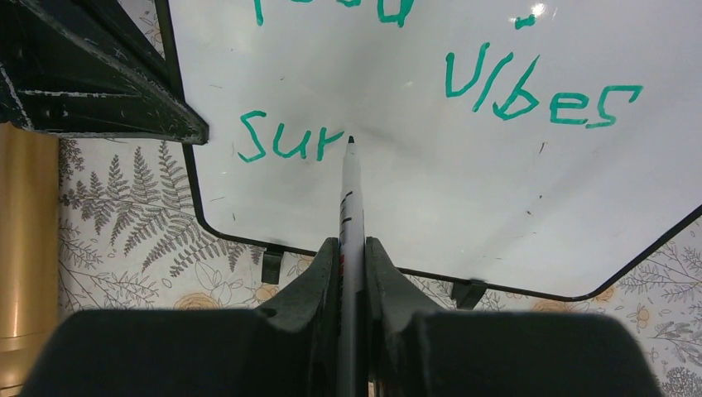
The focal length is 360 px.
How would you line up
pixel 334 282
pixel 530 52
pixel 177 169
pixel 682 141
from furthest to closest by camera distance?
pixel 177 169
pixel 682 141
pixel 530 52
pixel 334 282

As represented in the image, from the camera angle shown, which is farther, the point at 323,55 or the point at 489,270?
the point at 489,270

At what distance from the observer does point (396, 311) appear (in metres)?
0.08

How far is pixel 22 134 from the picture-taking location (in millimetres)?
239

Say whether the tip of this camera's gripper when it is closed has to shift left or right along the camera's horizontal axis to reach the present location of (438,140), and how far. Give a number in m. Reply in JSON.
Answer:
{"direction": "right", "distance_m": 0.044}

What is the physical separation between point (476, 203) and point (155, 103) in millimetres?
183

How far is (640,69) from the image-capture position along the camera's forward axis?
0.15 m

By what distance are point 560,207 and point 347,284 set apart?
0.526ft

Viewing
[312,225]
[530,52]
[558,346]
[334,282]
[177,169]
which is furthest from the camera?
[177,169]

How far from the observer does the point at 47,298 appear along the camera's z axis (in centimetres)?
24.3

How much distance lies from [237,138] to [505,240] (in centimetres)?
17.8

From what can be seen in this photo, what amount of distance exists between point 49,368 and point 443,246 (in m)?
0.23

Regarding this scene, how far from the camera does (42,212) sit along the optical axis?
0.24 meters

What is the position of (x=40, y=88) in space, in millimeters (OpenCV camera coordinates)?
(-146, -53, 165)

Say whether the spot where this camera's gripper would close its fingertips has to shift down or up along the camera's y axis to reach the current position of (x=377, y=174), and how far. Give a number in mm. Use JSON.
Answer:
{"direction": "up", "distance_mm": 34}

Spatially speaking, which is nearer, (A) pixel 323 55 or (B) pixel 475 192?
(A) pixel 323 55

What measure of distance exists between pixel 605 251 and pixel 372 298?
216mm

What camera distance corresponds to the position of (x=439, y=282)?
0.970 feet

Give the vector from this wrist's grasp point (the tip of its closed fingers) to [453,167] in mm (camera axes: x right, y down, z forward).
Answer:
(55, -38, 48)

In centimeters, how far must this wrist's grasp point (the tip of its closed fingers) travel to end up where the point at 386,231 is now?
9.3

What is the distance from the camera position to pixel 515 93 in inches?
6.48

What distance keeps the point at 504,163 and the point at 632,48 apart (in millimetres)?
71

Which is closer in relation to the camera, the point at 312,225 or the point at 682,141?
the point at 682,141

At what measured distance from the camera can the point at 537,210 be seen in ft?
0.70

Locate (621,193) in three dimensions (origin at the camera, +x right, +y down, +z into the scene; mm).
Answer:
(150, -5, 199)

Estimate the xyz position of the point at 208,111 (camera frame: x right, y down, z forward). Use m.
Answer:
(-0.076, -0.048, 0.185)

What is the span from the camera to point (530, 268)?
0.25 meters
